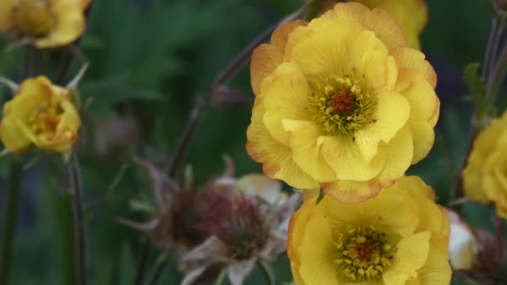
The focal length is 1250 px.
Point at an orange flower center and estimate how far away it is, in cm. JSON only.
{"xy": [363, 254], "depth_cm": 26.4}
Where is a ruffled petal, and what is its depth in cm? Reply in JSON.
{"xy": [273, 152], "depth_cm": 25.3}
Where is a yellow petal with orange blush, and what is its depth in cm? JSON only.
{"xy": [376, 212], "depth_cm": 26.3}
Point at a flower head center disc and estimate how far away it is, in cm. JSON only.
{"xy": [342, 104], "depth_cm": 26.6}
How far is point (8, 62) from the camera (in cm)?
38.3
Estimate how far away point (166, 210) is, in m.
0.305
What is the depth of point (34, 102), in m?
0.291
